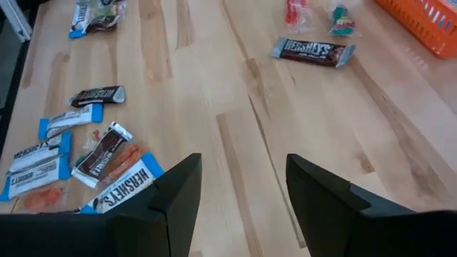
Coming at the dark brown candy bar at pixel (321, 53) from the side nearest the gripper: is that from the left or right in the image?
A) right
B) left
B
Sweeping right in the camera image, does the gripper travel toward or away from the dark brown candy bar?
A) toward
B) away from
A
